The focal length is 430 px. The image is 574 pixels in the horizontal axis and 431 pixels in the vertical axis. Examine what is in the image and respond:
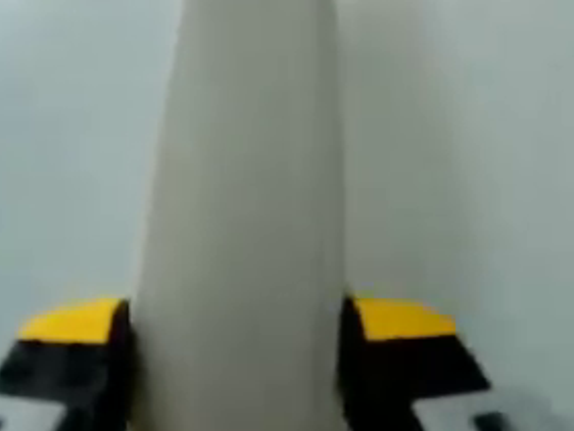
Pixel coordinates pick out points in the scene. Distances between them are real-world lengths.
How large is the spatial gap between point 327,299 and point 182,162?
0.172ft

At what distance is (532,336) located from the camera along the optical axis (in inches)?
5.78

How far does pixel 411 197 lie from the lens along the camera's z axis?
164 millimetres

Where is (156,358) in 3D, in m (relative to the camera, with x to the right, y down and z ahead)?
(-0.031, 0.037, 0.100)

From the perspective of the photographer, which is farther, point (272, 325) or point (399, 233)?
point (399, 233)

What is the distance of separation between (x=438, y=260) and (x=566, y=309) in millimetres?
63

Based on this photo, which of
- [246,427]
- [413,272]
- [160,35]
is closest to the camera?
[246,427]

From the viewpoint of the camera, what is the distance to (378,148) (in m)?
0.170

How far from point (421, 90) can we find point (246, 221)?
109 mm

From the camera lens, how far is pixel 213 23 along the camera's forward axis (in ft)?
0.410

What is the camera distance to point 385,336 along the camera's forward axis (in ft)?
0.323

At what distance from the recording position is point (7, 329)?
0.548 ft

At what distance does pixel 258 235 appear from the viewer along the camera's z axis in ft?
0.351

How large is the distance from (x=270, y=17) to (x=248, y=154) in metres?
0.048

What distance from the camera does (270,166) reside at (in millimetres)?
112

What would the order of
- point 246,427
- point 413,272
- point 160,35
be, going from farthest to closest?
point 160,35 → point 413,272 → point 246,427

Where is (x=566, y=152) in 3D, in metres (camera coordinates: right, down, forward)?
(0.125, -0.020, 0.160)

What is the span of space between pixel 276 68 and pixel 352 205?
0.067 m

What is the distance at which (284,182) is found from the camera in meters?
0.111

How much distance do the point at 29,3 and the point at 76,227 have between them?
6.30 inches

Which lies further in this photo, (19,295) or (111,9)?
(111,9)

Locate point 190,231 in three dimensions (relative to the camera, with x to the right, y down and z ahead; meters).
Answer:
(-0.024, 0.005, 0.107)

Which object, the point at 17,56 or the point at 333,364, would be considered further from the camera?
the point at 17,56
